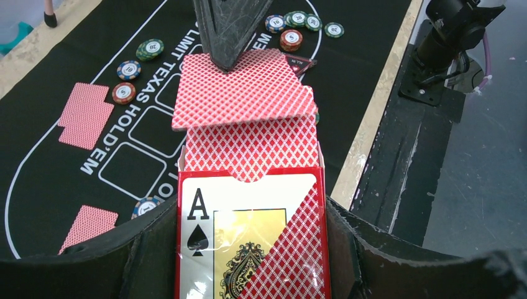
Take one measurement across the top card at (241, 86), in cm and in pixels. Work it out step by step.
Physical size: about 6.2 cm
Edge pixels: (177, 94), (299, 80)
Size in pixels = sqrt((299 - 177)^2 + (94 - 80)^2) = 123 px
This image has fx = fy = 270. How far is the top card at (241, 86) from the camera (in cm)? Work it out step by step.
Depth = focal length * physical size / size in pixels = 270 * 6.2 / 123 = 13.6 cm
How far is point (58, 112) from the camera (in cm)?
46.6
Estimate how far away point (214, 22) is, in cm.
14.0
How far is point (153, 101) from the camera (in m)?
0.475
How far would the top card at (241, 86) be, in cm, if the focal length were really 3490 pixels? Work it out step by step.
Depth = focal length * physical size / size in pixels = 3490 * 6.2 / 123 = 175.9 cm
